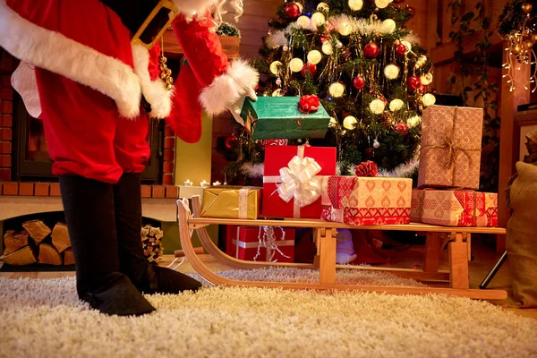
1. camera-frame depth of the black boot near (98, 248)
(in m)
Somewhere near 2.117 meters.
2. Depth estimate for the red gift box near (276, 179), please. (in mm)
2643 millimeters from the camera.
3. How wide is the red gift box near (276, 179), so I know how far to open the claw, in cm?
Best guess: 22.4 centimeters.
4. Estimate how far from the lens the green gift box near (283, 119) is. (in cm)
Somewhere near 244.6 centimeters.
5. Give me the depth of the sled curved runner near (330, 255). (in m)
Somewhere near 2.489 meters.
